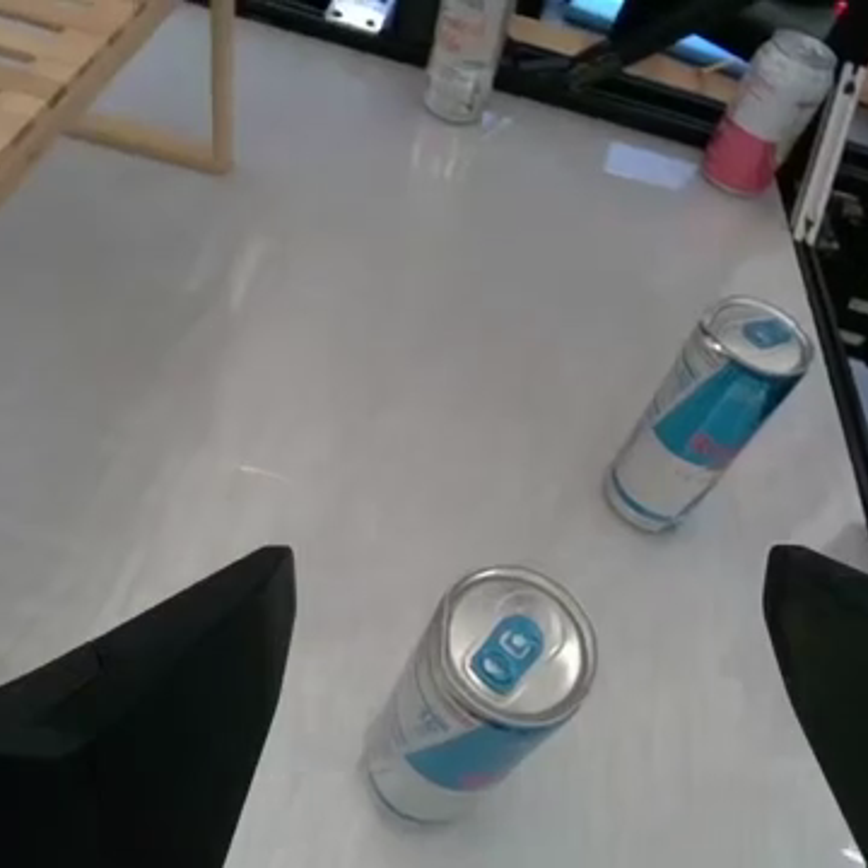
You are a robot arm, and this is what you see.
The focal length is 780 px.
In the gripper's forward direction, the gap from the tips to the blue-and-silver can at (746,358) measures 0.238 m.
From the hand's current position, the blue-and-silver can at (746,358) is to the right.
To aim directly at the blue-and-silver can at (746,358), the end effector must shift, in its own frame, down.
